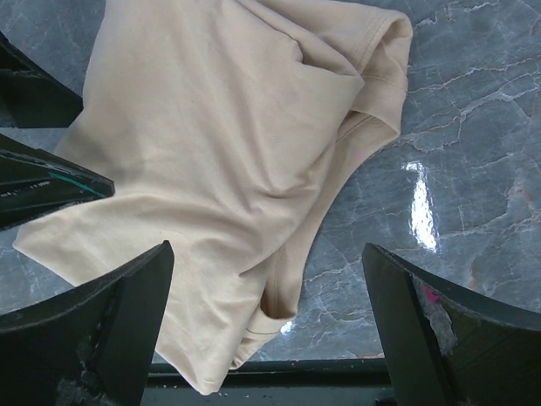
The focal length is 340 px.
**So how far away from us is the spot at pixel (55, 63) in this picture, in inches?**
approx. 11.9 in

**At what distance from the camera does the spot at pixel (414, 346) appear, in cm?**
approx. 9.8 cm

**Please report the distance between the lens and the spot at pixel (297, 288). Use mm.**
approx. 260 mm

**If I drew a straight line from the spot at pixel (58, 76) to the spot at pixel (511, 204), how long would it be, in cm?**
approx. 37.4 cm

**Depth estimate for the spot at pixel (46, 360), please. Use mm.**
approx. 66 mm

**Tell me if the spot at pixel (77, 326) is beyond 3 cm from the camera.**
yep

